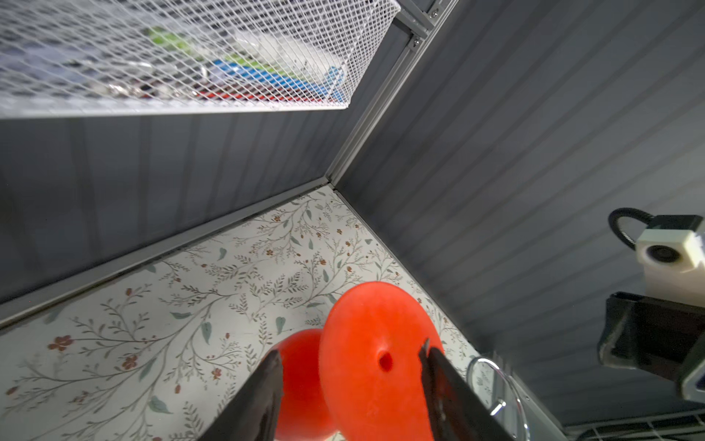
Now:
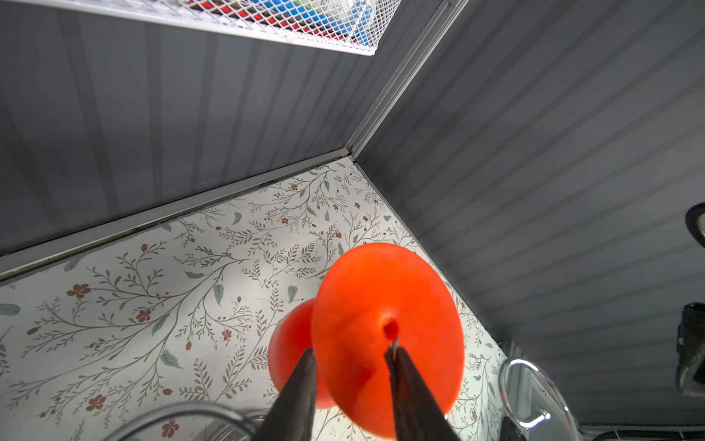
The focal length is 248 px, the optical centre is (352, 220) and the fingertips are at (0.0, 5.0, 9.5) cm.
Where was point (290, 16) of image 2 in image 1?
[274, 89]
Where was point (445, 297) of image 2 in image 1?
[428, 324]
